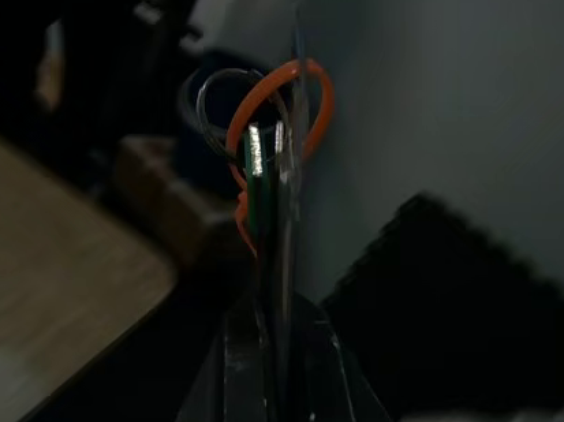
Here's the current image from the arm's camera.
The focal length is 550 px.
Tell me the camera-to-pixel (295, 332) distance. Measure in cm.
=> Close to 8.4 centimeters.
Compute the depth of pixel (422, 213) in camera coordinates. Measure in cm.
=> The depth is 98.1 centimeters.
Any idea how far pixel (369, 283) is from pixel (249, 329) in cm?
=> 96.3 centimeters
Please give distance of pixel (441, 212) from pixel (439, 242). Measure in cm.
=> About 5.2 centimeters, straight-line.
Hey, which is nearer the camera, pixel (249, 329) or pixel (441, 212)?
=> Pixel (249, 329) is in front.
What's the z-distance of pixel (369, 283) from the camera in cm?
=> 102.7 centimeters or so.
